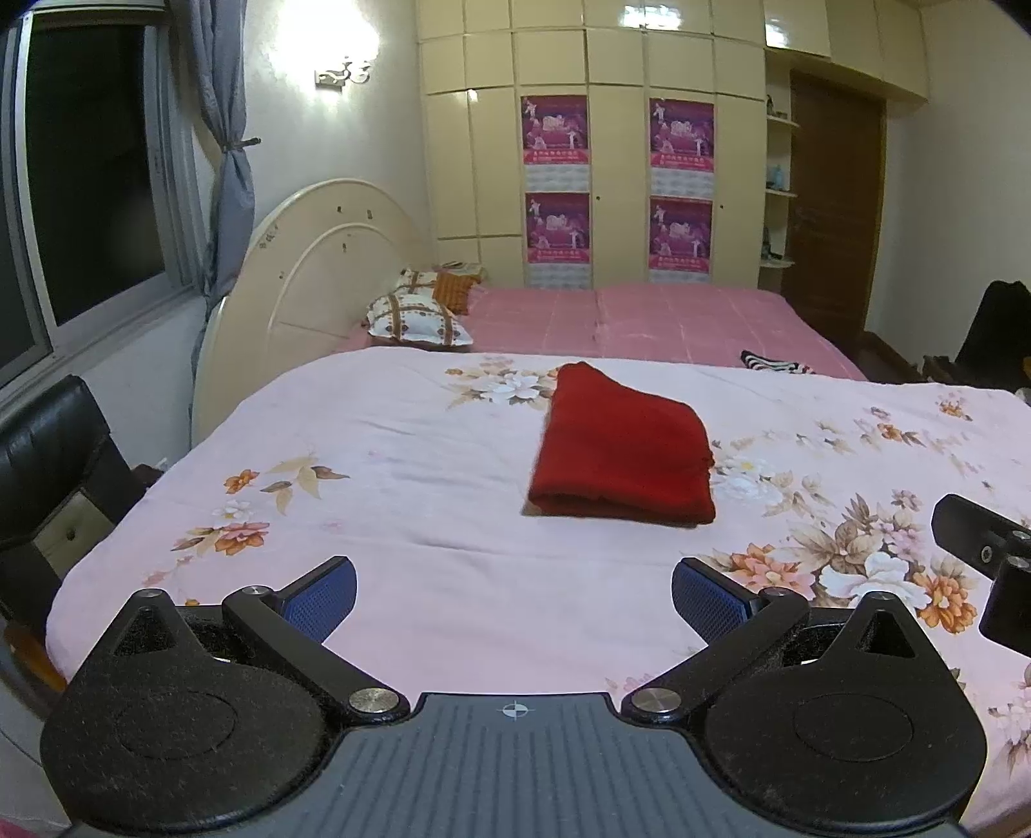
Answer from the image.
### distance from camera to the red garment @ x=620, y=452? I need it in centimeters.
The range from the camera to the red garment @ x=620, y=452 is 57.8 centimeters.

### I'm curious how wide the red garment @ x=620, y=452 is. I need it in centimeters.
For the red garment @ x=620, y=452, the width is 21.4 centimeters.

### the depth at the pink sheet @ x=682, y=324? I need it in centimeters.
Relative to the camera, the pink sheet @ x=682, y=324 sits at a depth of 170.9 centimeters.

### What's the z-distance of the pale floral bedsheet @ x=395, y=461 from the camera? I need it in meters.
From the lens, the pale floral bedsheet @ x=395, y=461 is about 0.641 meters away.

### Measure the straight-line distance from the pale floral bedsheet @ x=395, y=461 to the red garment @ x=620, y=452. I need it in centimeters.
Measured point to point, the pale floral bedsheet @ x=395, y=461 and the red garment @ x=620, y=452 are 29.8 centimeters apart.

